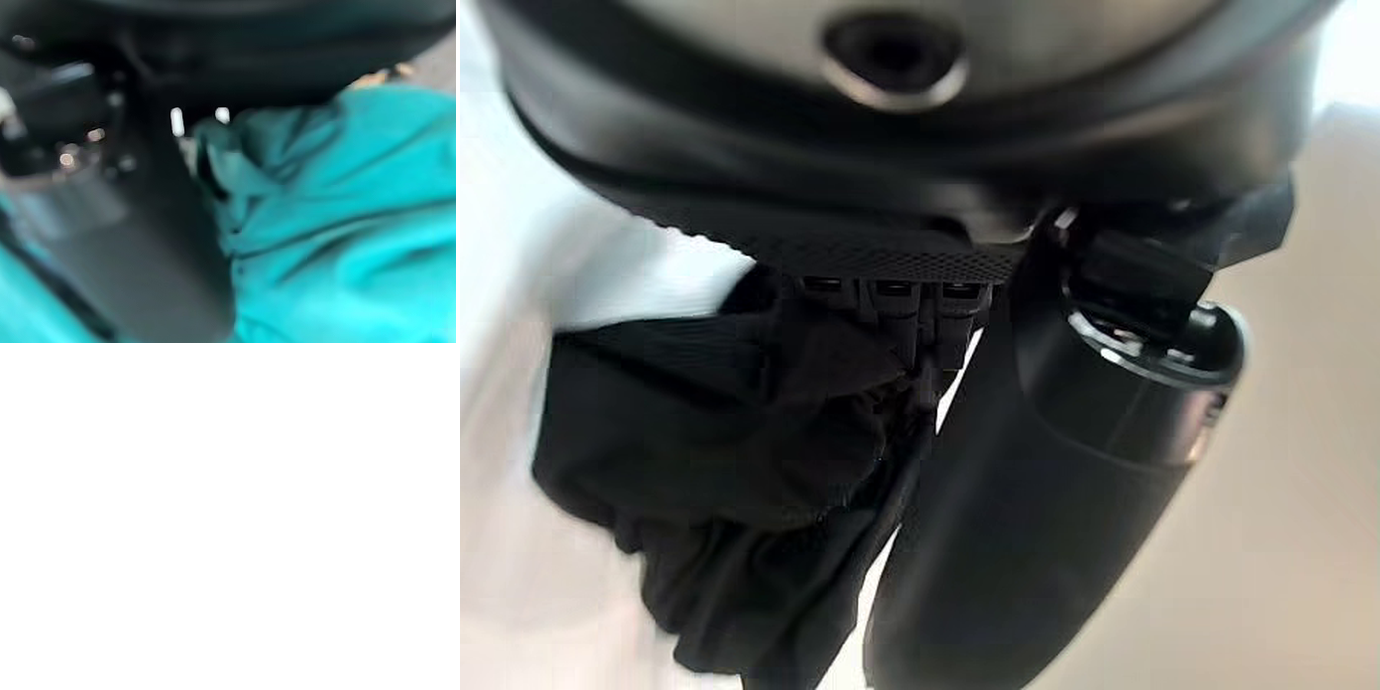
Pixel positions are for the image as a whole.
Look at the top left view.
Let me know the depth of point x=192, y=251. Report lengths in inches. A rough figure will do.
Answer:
approximately 3 inches
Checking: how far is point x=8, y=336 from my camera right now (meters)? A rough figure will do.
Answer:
approximately 0.10 meters
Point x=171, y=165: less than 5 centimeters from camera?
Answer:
no
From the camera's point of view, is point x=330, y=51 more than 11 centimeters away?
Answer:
no
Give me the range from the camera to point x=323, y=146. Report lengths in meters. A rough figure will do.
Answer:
approximately 0.09 meters
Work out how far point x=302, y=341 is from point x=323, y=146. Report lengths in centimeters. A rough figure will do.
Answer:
approximately 7 centimeters
